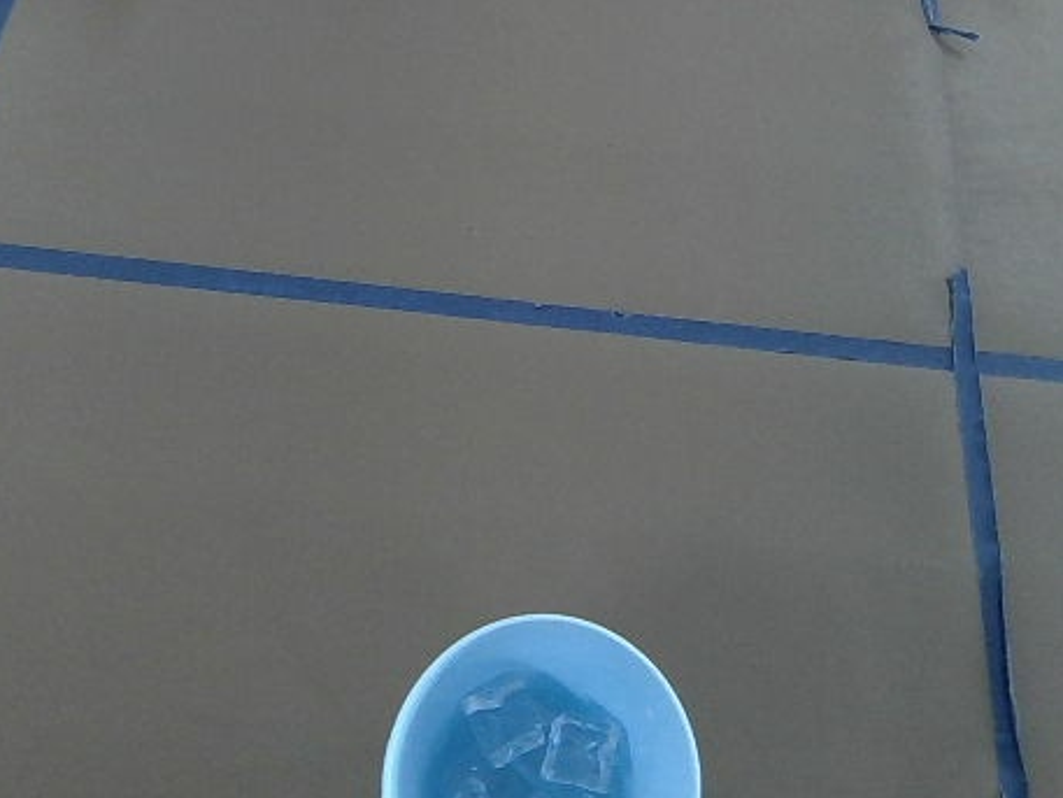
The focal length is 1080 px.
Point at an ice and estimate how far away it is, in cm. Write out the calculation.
Location: (582, 754)
Edge pixels: (549, 744), (619, 759)
Size in pixels = sqrt((619 - 549)^2 + (759 - 744)^2) = 72 px
Actual size: about 2.1 cm
Depth = focal length * actual size / size in pixels = 1080 * 2.1 / 72 = 31.5 cm
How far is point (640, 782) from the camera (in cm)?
29.9
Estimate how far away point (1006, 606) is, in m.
0.377
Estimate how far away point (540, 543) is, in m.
0.371
